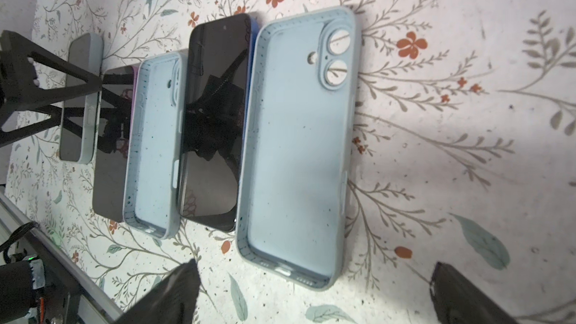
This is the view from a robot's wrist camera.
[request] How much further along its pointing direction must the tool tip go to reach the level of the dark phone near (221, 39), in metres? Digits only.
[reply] 0.135
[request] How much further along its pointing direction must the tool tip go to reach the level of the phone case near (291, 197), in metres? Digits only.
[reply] 0.062
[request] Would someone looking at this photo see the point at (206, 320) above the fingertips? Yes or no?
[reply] no
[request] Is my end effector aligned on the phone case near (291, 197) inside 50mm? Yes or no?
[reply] yes
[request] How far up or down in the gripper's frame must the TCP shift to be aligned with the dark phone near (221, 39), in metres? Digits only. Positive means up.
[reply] 0.068
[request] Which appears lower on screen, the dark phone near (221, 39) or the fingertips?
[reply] the fingertips
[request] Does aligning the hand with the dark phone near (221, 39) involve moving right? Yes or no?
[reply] no
